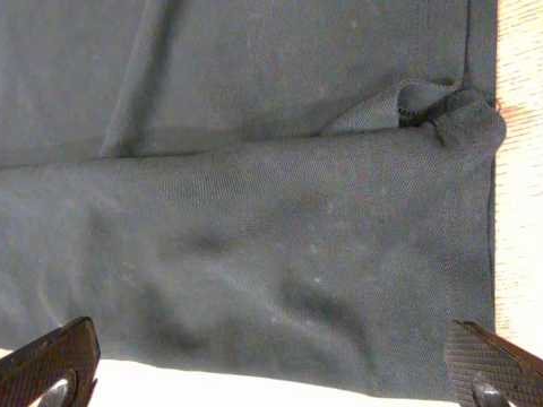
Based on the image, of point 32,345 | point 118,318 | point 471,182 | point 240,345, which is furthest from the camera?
point 118,318

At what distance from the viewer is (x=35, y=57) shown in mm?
238

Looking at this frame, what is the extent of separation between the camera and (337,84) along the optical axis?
178mm

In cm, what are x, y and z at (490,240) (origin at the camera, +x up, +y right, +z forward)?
(-1.7, 10.0, 16.4)

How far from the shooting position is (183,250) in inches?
8.52

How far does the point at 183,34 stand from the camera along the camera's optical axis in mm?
202

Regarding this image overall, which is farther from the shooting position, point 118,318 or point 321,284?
point 118,318

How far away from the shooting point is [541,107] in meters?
0.152

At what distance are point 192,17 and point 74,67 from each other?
0.087 metres

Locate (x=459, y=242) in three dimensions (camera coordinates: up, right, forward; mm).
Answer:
(-18, 88, 168)

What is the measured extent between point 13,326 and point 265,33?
272 mm

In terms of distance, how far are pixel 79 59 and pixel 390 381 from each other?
0.843 feet

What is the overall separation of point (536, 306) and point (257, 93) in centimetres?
16.7

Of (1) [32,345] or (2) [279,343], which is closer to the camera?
(1) [32,345]

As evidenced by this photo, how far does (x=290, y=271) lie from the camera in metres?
0.196

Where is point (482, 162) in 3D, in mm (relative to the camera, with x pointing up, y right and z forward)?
(18, 95, 161)

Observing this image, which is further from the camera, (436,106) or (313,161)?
(313,161)

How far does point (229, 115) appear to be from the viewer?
19.9cm

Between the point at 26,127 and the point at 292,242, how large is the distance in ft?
0.643

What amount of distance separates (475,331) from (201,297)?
0.531ft

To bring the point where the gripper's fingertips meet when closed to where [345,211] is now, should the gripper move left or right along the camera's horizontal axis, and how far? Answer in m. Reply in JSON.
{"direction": "right", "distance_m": 0.035}

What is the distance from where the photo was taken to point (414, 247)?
0.573 feet

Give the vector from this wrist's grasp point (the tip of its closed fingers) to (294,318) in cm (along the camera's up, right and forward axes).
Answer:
(-2.8, 1.1, 10.4)

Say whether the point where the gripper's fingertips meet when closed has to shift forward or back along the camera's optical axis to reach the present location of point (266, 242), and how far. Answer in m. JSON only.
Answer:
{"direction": "forward", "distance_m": 0.104}

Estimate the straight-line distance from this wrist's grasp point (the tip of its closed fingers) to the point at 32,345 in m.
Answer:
0.055

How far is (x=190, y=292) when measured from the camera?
0.716ft

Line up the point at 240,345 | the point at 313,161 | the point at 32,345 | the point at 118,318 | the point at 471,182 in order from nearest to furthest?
the point at 32,345 < the point at 471,182 < the point at 313,161 < the point at 240,345 < the point at 118,318
